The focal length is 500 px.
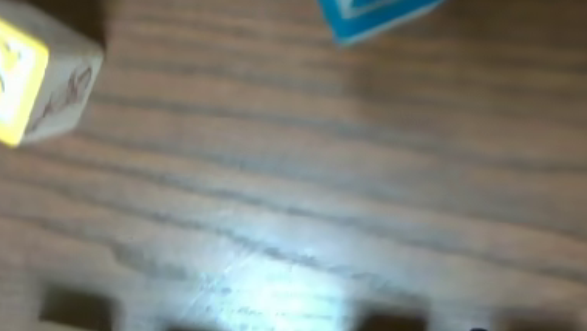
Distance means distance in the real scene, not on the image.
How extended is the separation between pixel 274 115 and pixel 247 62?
18mm

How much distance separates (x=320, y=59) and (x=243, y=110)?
0.099 ft

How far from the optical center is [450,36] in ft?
0.500

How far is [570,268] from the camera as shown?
16.2 centimetres

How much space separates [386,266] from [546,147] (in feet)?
0.215

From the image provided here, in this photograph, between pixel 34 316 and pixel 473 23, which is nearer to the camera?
pixel 473 23

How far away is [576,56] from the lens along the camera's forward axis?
148 mm

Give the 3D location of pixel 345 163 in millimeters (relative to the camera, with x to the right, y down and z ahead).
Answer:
(17, -1, 166)

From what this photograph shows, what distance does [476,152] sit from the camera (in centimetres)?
15.8

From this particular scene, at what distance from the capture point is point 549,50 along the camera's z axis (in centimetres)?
14.9

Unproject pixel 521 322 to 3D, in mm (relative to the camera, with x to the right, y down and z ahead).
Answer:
(81, 56, 168)

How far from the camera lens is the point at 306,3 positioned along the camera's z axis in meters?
0.157

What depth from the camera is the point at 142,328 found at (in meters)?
0.191

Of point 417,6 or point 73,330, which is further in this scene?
point 73,330

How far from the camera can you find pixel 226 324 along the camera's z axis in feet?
0.609

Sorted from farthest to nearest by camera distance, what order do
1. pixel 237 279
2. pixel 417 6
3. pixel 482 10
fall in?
pixel 237 279 > pixel 482 10 > pixel 417 6

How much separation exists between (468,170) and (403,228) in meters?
0.029

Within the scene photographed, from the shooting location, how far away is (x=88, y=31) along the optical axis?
17.0cm

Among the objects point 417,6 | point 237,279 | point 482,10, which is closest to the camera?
point 417,6

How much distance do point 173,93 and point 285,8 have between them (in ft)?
0.149

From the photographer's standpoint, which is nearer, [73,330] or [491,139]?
[491,139]

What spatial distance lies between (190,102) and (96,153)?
0.039 meters

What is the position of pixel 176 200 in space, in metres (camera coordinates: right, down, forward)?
(-0.040, 0.012, 0.178)
